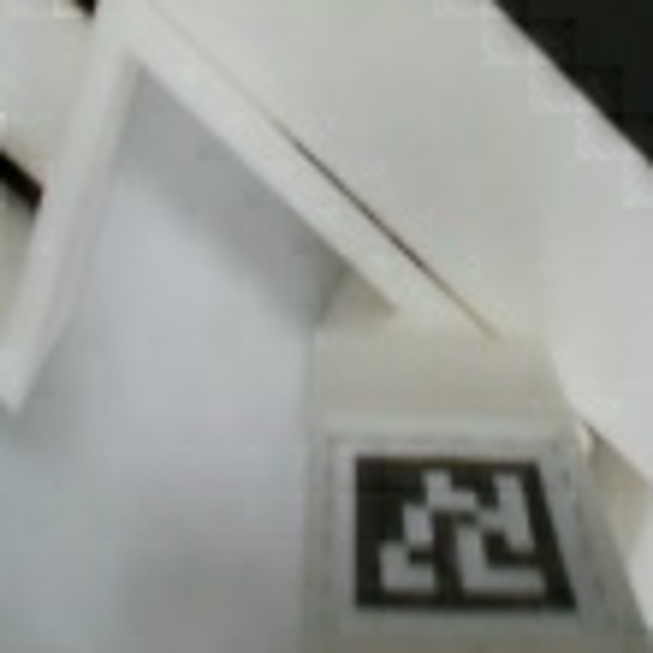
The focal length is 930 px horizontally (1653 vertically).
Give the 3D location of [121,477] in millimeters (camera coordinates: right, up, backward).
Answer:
(-33, -14, -156)

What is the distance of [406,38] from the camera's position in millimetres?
116

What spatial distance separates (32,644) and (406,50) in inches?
3.50

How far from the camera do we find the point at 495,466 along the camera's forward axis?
0.10m

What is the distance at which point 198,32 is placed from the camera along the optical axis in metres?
0.12

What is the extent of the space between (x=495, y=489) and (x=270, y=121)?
0.135ft

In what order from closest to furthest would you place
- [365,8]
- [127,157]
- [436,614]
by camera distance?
1. [436,614]
2. [365,8]
3. [127,157]

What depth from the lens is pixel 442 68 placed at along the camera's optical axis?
0.12m

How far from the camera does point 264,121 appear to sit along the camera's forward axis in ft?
0.39

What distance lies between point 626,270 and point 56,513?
93 millimetres

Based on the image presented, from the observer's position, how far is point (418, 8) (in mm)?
116

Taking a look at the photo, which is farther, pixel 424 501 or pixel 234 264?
pixel 234 264

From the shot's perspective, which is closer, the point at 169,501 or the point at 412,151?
the point at 412,151

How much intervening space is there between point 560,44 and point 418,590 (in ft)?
0.26

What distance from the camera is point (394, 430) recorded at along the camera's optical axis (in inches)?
4.14

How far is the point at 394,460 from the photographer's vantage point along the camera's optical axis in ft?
0.33

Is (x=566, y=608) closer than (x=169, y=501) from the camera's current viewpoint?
Yes

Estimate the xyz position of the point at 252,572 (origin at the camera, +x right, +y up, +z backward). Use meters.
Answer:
(-0.012, -0.023, -0.159)

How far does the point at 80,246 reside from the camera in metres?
0.14

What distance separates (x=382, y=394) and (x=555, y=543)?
0.088 feet

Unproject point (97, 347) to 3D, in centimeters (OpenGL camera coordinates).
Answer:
(-3.6, -0.2, -15.3)

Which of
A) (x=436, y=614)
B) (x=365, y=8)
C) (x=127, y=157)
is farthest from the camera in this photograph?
(x=127, y=157)
